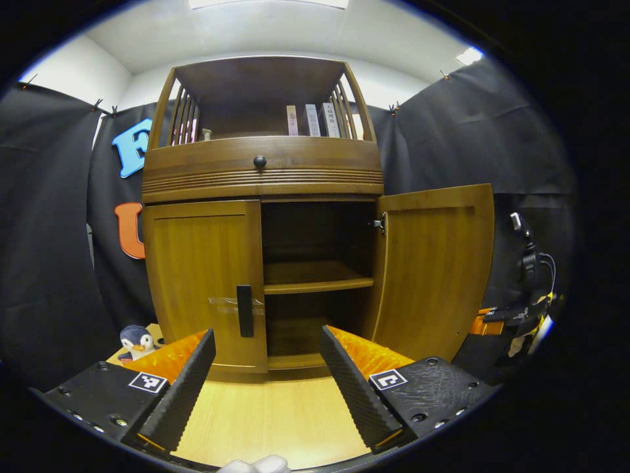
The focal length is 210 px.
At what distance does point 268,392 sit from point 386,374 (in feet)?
1.86

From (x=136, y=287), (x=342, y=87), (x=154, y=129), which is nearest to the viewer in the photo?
(x=154, y=129)

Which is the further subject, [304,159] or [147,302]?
[147,302]

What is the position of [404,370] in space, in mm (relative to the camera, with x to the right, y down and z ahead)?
(48, 72, 76)

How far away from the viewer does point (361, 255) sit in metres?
0.56

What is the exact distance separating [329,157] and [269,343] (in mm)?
634

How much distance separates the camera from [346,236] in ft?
2.25

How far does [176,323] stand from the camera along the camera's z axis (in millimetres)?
376

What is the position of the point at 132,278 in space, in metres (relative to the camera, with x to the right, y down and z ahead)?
(-0.816, 0.222, 0.669)

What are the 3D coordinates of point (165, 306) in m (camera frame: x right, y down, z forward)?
(-0.331, 0.186, 0.364)

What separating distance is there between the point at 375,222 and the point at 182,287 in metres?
0.46

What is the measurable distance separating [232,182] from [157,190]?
0.17 m

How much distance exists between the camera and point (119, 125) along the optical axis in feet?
1.82

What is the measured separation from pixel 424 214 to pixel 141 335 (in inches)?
28.28

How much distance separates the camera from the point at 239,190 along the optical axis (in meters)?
0.39

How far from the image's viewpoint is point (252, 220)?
39.9cm

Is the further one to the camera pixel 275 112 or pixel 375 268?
pixel 275 112

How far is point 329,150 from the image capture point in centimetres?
43.1

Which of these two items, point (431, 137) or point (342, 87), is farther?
point (431, 137)

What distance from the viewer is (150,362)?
0.07 m

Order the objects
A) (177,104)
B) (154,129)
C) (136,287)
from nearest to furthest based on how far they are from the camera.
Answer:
(154,129), (177,104), (136,287)

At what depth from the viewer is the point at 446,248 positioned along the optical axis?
295 millimetres

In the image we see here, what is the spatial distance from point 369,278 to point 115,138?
1.28 m
